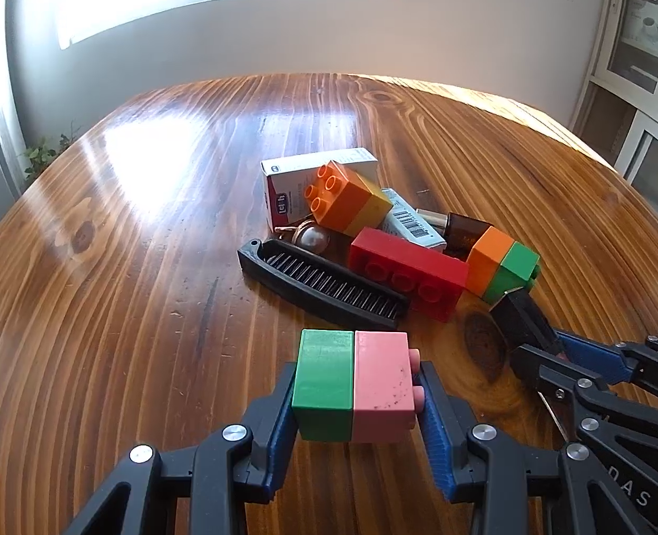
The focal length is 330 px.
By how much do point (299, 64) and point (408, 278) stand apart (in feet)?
3.78

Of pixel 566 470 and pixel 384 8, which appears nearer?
pixel 566 470

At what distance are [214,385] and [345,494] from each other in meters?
0.08

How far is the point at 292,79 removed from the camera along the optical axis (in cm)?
56.1

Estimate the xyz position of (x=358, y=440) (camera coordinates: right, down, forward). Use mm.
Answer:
(10, 63, 107)

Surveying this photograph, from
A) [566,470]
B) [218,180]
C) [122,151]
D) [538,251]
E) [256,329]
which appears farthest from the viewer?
[122,151]

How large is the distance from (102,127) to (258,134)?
1.168 ft

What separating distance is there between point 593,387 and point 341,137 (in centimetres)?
33.4

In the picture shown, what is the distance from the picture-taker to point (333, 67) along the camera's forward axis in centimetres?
103.8

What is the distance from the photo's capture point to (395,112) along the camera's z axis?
42.3 centimetres

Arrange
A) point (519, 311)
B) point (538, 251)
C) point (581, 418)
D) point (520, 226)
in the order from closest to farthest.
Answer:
point (581, 418) → point (519, 311) → point (538, 251) → point (520, 226)

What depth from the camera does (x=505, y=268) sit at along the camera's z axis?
0.16 m

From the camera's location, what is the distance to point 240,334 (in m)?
0.17

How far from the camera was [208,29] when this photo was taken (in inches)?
35.13

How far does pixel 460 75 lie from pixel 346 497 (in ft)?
4.45

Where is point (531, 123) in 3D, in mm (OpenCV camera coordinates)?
(390, -294, 502)

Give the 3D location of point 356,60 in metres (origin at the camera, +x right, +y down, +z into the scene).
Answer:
(0.086, -0.765, 1.018)

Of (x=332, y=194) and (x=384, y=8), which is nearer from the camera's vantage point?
(x=332, y=194)

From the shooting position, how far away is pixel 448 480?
62 millimetres

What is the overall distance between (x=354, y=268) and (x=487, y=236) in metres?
0.08

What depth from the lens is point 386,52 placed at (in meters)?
0.99

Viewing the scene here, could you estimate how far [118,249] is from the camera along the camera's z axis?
21.4 centimetres

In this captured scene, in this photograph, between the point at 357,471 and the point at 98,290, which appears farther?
the point at 98,290
